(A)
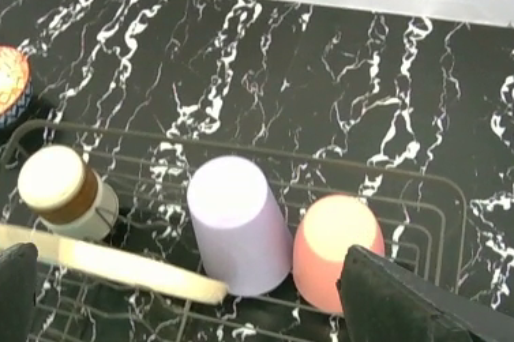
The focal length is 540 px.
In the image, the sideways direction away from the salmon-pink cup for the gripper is left.
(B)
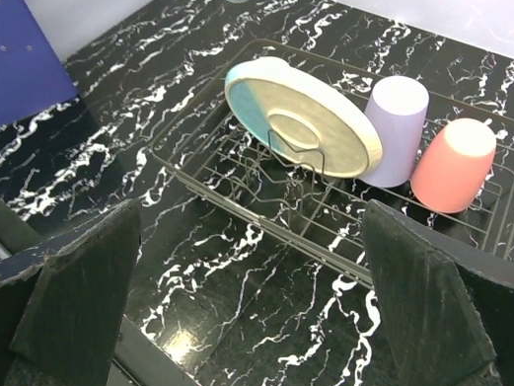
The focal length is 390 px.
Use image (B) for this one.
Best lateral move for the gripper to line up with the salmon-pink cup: right.
